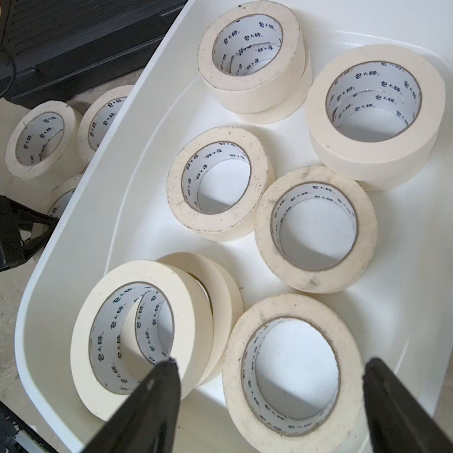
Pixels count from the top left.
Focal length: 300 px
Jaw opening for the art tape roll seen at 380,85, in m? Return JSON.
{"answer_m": 0.117}
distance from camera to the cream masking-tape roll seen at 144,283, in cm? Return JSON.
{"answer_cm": 26.3}
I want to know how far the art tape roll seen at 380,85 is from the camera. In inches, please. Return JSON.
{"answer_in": 12.0}
